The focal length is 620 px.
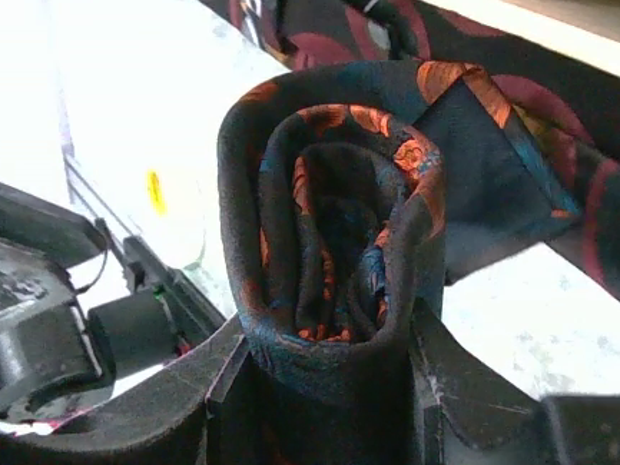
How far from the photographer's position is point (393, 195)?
0.135 metres

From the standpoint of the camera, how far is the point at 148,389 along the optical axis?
0.090m

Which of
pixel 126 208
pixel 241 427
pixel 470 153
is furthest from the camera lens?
pixel 126 208

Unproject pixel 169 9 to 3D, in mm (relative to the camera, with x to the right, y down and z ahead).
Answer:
(-89, -144, 407)

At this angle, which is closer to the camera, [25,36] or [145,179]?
[145,179]

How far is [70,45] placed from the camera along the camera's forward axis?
2.005 feet

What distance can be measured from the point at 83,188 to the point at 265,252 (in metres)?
0.627

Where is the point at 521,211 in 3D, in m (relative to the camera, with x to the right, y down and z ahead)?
(0.050, -0.005, 0.142)

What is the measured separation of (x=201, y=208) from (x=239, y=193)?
322 mm

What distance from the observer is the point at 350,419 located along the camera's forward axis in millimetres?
105

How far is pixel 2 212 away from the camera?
0.194 metres

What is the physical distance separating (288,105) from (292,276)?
51mm

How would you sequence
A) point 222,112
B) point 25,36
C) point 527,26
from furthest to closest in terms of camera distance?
point 25,36, point 222,112, point 527,26

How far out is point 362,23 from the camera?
0.240 metres

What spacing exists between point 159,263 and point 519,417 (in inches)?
19.63

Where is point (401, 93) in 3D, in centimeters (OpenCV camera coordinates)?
(2.5, -3.8, 16.8)

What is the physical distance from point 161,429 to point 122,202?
559 mm

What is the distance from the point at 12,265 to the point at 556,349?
6.94 inches

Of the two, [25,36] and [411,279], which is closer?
[411,279]

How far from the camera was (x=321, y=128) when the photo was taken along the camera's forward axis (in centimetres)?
14.5

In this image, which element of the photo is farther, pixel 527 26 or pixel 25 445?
pixel 527 26

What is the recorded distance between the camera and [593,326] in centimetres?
19.9

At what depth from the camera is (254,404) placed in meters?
0.115
